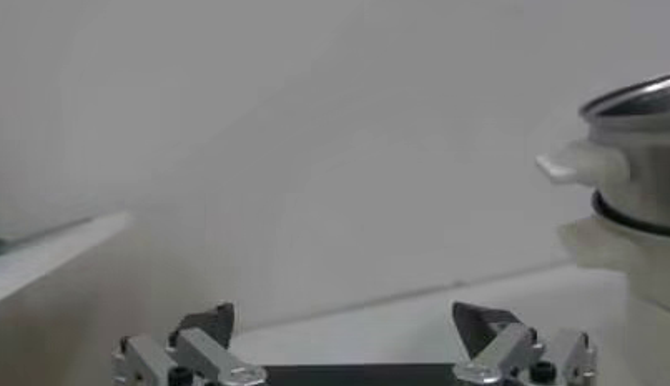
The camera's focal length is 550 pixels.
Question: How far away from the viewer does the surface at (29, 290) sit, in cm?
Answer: 81.2

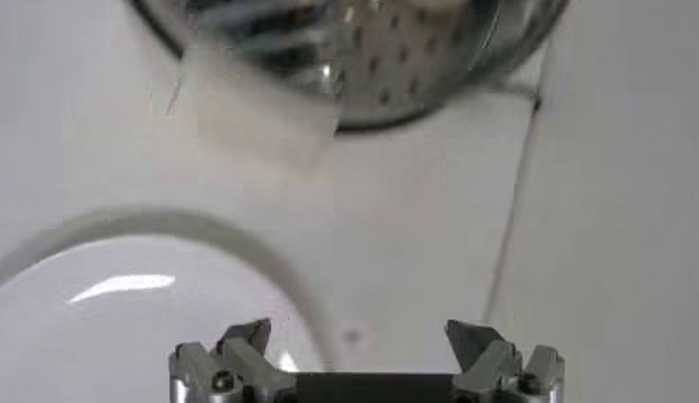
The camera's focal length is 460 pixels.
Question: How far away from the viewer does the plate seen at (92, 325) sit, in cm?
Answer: 36.9

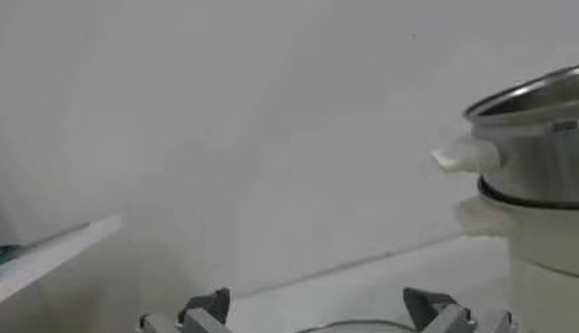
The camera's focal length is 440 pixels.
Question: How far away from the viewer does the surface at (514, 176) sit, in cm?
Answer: 34.0

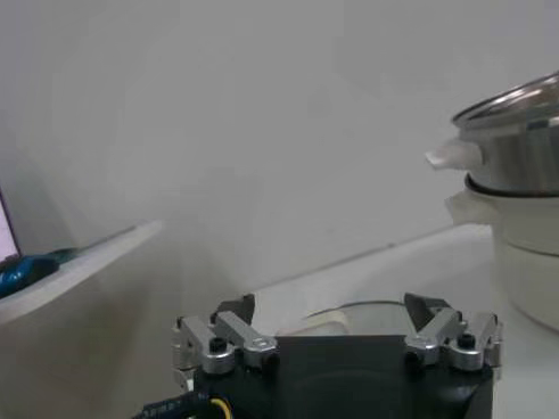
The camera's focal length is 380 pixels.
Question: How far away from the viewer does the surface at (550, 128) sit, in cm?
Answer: 25.9

